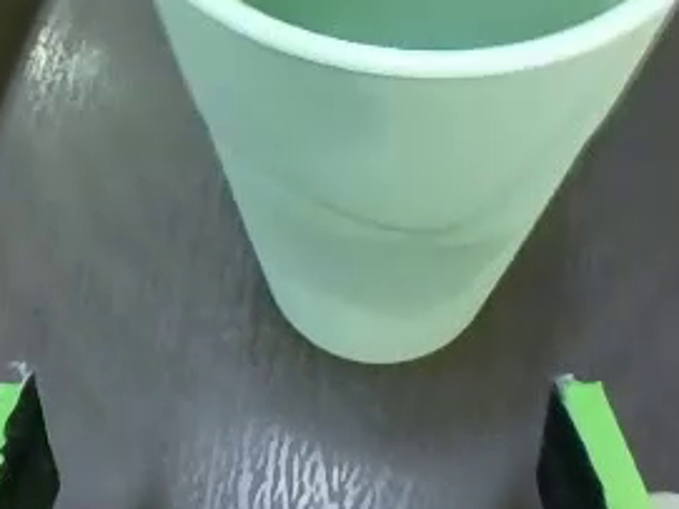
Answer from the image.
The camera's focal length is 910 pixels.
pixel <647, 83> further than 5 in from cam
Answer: Yes
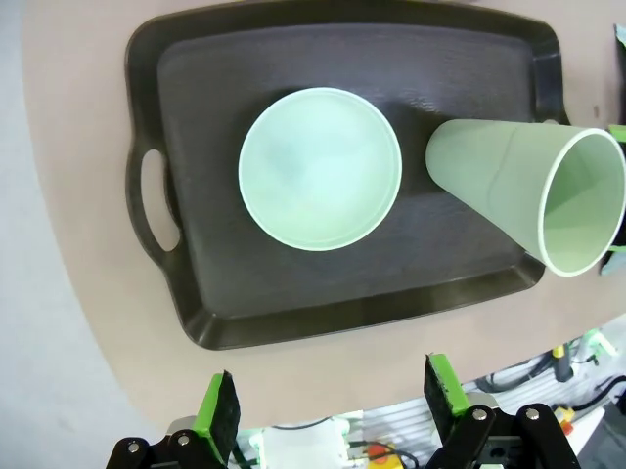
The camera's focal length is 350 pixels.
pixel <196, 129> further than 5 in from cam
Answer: Yes
